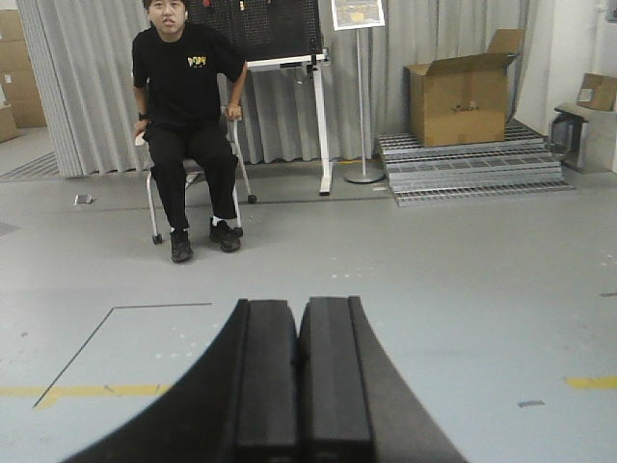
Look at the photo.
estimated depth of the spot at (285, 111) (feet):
11
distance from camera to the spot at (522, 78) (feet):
11
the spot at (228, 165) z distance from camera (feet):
7
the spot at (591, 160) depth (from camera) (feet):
9
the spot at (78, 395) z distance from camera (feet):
5
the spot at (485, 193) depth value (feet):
9
